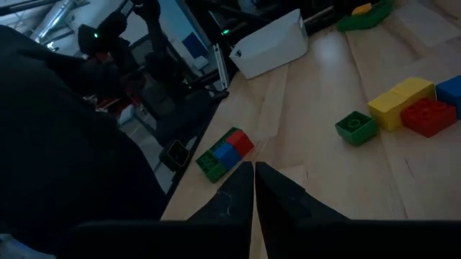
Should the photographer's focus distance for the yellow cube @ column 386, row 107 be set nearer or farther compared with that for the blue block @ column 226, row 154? Nearer.
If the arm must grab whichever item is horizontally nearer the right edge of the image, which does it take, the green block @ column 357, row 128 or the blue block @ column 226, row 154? The green block.
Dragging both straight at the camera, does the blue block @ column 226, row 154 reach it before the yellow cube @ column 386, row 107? No.
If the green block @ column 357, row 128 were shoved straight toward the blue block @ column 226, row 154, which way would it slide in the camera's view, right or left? Left.
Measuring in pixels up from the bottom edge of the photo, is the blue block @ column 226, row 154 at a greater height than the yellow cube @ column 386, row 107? No.
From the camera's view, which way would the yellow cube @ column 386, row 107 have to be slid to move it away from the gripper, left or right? Right.
